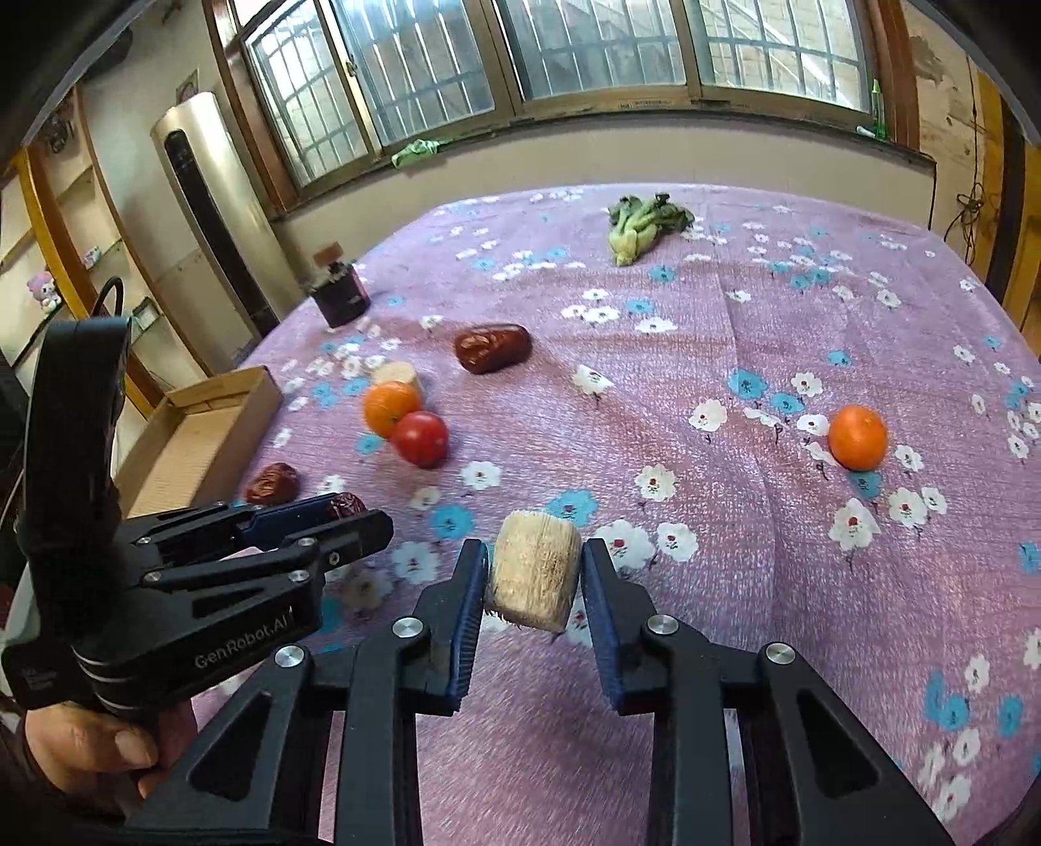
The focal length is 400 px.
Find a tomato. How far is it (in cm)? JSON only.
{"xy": [421, 433], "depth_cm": 20.8}
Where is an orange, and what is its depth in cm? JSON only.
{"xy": [858, 436], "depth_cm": 14.3}
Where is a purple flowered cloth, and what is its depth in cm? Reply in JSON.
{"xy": [667, 412], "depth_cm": 20.2}
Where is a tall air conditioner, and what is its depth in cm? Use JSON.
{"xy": [233, 242], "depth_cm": 126.3}
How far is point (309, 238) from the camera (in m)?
1.599
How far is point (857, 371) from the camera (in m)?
0.189
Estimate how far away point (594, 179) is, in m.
1.046
